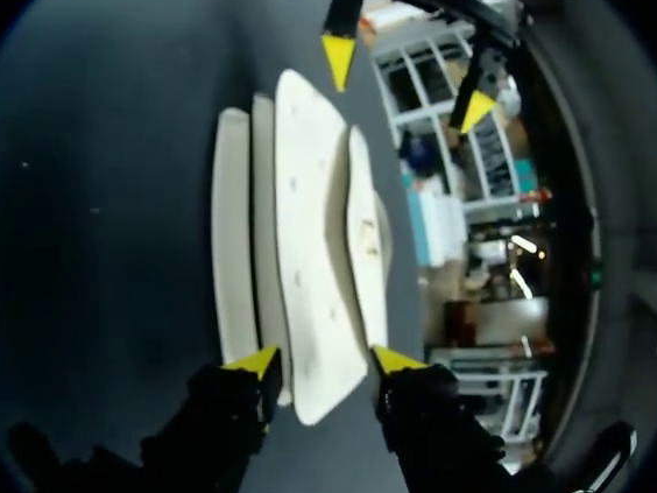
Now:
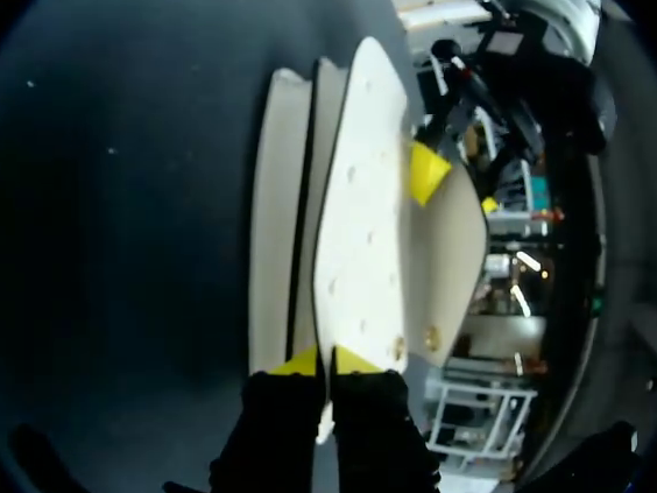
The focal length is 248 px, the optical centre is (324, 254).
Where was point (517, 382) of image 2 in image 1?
[527, 365]
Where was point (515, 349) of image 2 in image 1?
[521, 332]
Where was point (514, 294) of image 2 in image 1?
[513, 278]
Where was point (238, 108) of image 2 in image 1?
[193, 151]
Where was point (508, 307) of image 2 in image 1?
[509, 291]
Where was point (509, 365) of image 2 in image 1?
[517, 349]
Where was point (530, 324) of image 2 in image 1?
[533, 306]
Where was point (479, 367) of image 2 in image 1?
[486, 355]
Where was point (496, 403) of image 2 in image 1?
[507, 388]
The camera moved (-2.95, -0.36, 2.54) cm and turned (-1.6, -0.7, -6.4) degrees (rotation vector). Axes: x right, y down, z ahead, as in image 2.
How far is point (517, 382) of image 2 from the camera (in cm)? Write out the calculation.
Same point in image 1: (527, 365)
Lens distortion: too large to triangulate
Depth by eye ≈ 204.1 cm
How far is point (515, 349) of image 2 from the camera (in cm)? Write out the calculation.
Same point in image 1: (521, 332)
Lens distortion: too large to triangulate
Depth by eye ≈ 329.5 cm
